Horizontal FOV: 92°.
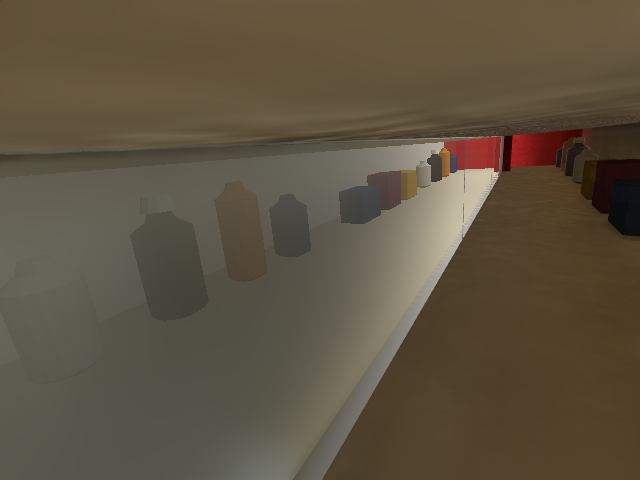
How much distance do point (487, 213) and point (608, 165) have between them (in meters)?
0.64

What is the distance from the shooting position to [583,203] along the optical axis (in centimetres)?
208.8

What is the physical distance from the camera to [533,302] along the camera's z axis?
36.02 inches

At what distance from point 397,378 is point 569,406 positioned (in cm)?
30.2

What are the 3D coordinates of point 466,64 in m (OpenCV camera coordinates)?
(0.033, -0.039, 0.070)

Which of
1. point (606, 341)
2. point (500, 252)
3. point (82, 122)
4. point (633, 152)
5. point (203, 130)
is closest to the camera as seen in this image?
point (82, 122)

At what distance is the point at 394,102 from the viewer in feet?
0.39

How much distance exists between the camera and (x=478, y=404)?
0.58 m

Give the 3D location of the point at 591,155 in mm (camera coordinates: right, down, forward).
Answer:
(2389, -744, 2730)

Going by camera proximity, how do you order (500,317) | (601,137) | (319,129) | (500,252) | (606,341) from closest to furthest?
(319,129), (606,341), (500,317), (500,252), (601,137)

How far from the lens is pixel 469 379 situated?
0.64 meters

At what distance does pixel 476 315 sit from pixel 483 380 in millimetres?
271

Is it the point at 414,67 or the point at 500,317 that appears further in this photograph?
the point at 500,317

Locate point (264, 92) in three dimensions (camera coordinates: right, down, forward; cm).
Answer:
(-1.4, -3.8, 7.9)

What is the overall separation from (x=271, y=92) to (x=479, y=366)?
76.5 centimetres

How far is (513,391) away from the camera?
602 mm

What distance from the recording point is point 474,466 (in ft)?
1.54

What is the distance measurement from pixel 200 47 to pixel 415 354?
0.79m

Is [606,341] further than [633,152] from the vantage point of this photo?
No

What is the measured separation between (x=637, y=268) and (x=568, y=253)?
21.2cm

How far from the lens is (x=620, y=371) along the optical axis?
24.68 inches

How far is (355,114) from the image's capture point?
0.14 m
